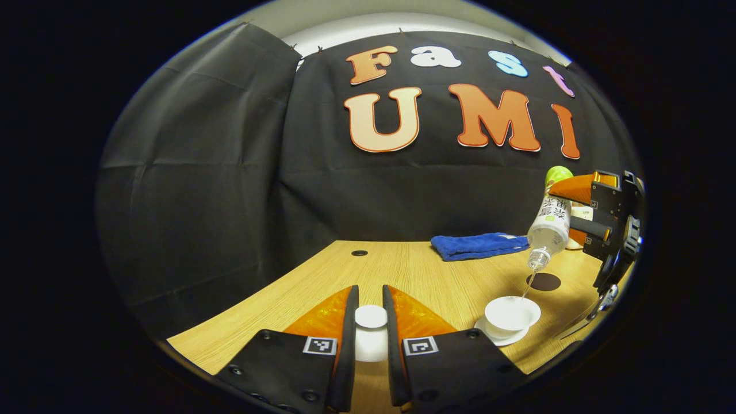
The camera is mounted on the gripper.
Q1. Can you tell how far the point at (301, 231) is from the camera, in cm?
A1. ~81.9 cm.

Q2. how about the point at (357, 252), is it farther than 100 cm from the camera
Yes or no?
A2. No.

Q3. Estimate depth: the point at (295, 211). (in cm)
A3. ~79.9 cm.

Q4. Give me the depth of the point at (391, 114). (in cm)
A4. ~66.5 cm.

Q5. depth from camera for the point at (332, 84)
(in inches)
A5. ~27.8 in.

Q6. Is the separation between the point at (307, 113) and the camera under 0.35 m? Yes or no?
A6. No.

